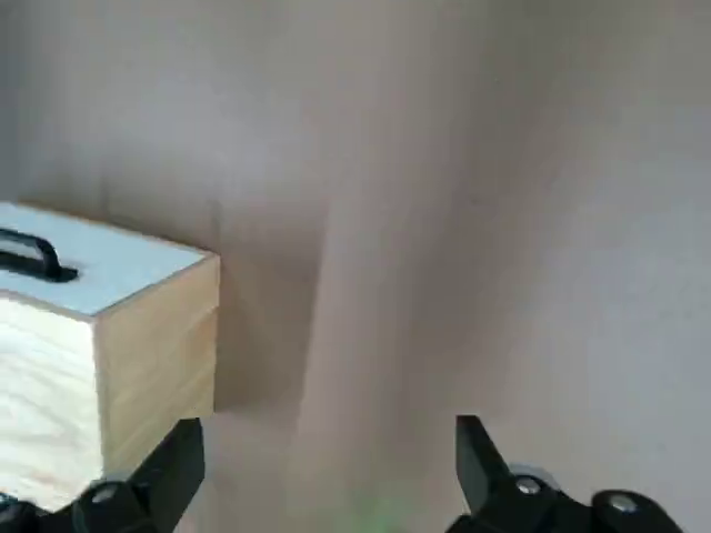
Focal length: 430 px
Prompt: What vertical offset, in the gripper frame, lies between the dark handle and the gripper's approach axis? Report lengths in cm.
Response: 2.3 up

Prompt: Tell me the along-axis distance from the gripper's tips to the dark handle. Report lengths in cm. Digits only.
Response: 26.7

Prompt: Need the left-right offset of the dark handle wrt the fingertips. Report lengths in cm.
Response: 29.8 left

